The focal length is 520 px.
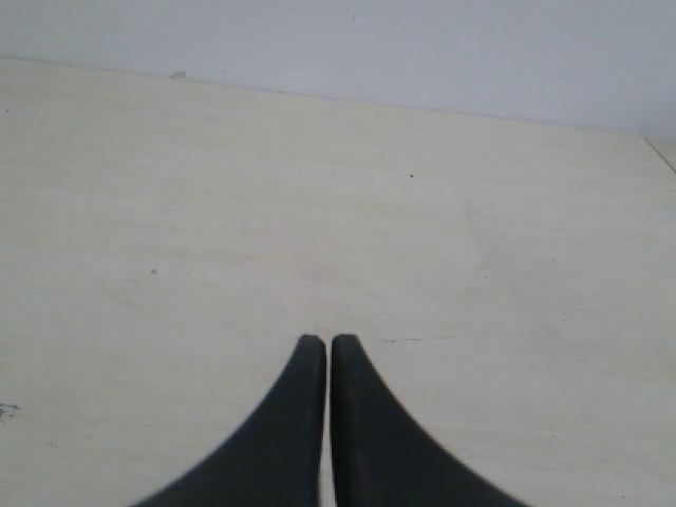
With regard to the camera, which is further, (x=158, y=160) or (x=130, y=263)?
(x=158, y=160)

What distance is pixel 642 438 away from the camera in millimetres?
298

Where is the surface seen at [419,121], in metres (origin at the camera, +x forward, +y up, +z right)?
(0.632, 0.135, 0.101)

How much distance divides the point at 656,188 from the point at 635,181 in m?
0.021

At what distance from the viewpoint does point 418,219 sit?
45.9 centimetres

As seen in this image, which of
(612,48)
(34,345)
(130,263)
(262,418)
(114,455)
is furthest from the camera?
(612,48)

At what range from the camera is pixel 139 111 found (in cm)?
57.5

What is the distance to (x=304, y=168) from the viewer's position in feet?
1.681

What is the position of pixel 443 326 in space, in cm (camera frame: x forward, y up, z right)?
(35.4, -6.4, 7.2)

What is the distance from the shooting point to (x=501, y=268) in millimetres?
413

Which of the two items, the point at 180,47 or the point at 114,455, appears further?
the point at 180,47

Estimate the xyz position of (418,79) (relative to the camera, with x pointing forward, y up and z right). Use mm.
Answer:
(626, 184, 99)

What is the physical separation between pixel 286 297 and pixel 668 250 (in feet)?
1.111

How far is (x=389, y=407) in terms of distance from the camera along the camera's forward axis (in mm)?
85

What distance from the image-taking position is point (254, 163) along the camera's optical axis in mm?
510

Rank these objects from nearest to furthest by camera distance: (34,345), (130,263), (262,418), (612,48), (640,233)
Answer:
(262,418) → (34,345) → (130,263) → (640,233) → (612,48)

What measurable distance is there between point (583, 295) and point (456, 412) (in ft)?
0.532

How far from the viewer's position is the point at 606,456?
0.942ft

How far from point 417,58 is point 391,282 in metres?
0.333

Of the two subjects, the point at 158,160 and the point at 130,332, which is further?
the point at 158,160

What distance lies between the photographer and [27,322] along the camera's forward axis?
0.322 metres

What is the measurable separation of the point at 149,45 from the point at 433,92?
0.346 metres

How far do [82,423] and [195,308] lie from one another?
0.311 ft
